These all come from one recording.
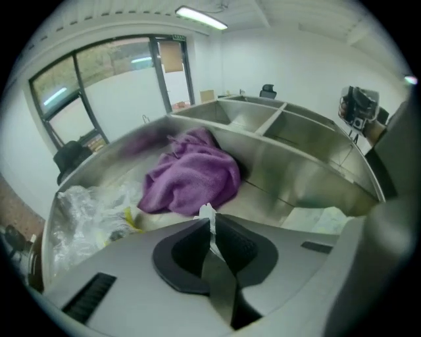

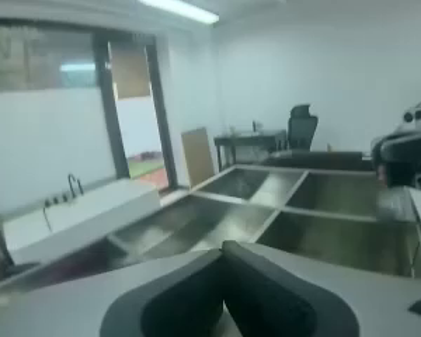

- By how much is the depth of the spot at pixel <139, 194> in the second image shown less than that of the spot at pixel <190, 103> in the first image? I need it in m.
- 0.43 m
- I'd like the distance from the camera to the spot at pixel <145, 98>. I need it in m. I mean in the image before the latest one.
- Approximately 1.62 m
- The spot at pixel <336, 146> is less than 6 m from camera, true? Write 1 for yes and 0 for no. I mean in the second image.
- 1
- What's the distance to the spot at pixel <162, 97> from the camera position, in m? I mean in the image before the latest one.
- Approximately 1.87 m
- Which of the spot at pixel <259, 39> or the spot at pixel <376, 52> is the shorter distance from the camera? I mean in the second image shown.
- The spot at pixel <376, 52>
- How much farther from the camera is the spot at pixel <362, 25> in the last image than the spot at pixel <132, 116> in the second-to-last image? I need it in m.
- 0.27 m
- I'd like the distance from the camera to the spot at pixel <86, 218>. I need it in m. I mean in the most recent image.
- Approximately 1.64 m
